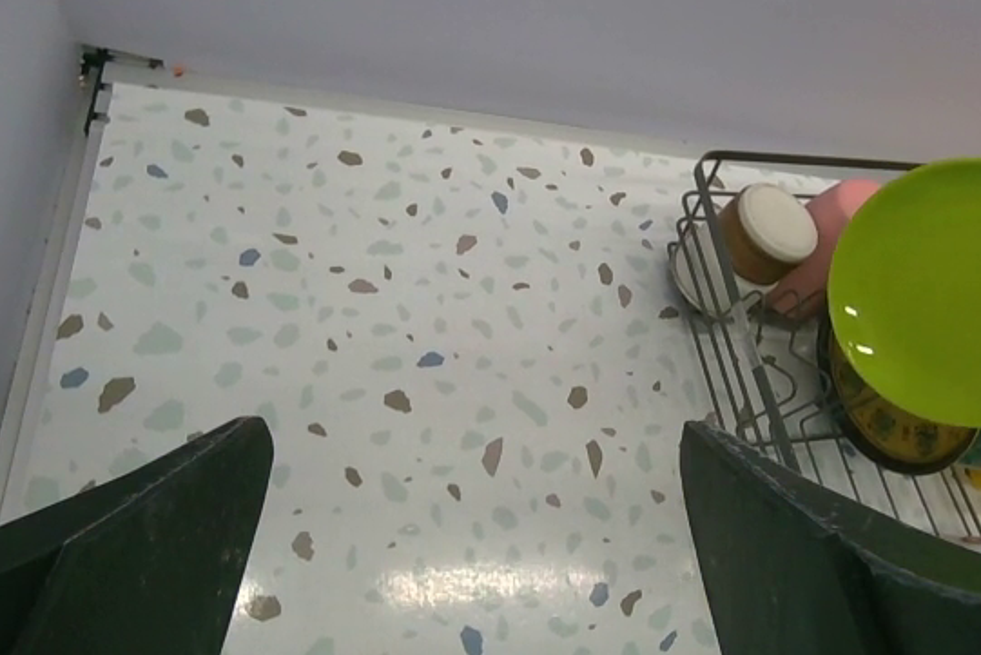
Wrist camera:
side shift to align with the lime-green plate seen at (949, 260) (millimeters)	267 right
the lime-green plate distance along gripper axis (millimeters)	217
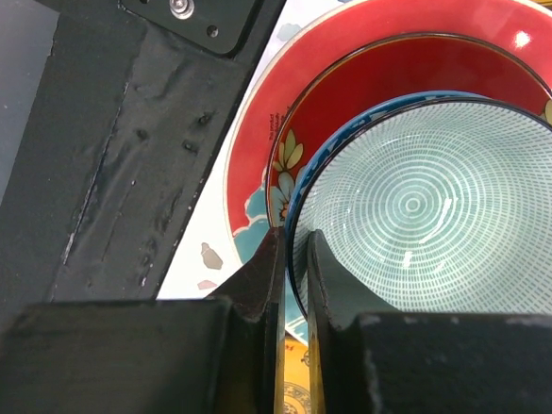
side shift to align with the patterned bowl seen at (455, 204) (millimeters)	71 right
the patterned bowl seen at (455, 204) distance along gripper axis (millimeters)	20
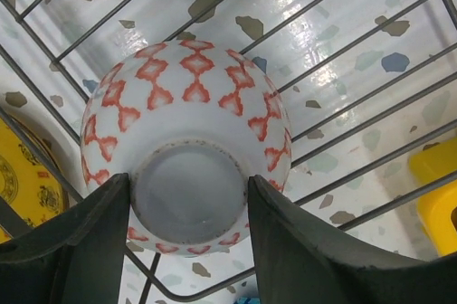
side shift to align with the patterned bowl seen at (173, 112) (millimeters)	6 left
the yellow bin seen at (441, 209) distance along gripper axis (millimeters)	5
